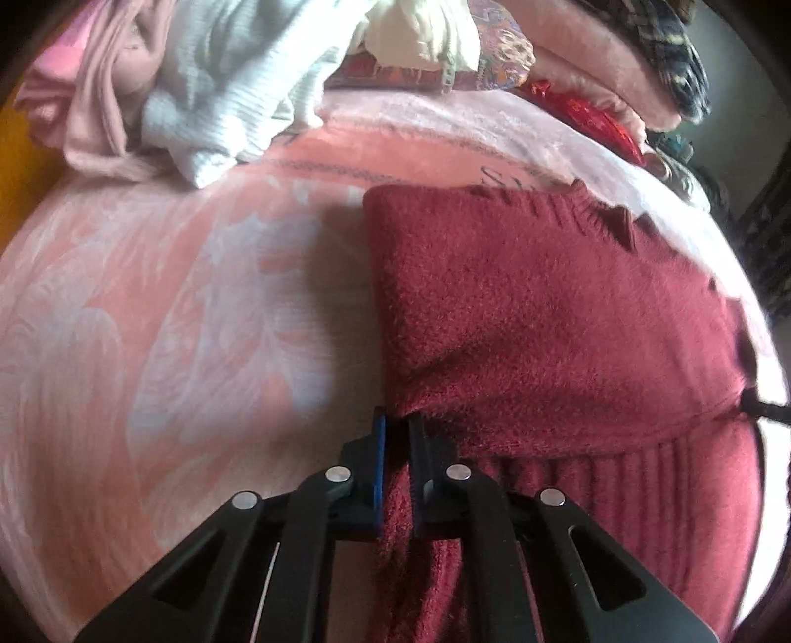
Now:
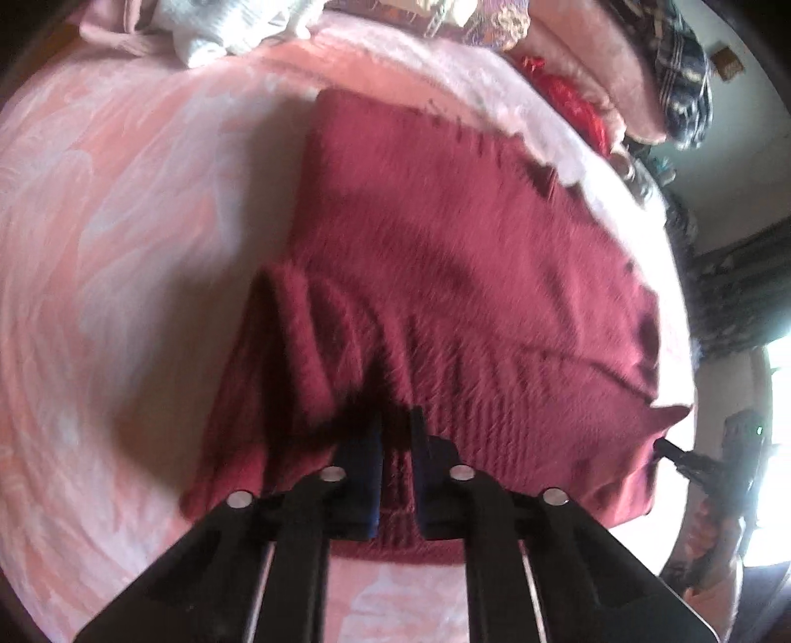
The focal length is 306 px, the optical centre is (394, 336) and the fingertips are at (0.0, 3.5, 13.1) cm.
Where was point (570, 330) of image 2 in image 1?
[694, 401]
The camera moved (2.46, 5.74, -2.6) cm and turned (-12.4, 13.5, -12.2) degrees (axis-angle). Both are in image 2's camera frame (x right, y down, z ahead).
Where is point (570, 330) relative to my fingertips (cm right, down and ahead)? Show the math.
Match in image 1: (694, 401)
Lens distortion: too large to triangulate
Estimated depth ~ 21.7 cm
Right of the camera ~ 14.2 cm
Down from the camera ~ -0.5 cm
From the fingertips = (right, down, depth) - fingertips = (14.2, -0.5, 21.7) - (0.0, 3.5, 13.1) = (14.2, -4.0, 8.6) cm
If I closed now, would that point be between the fingertips? no
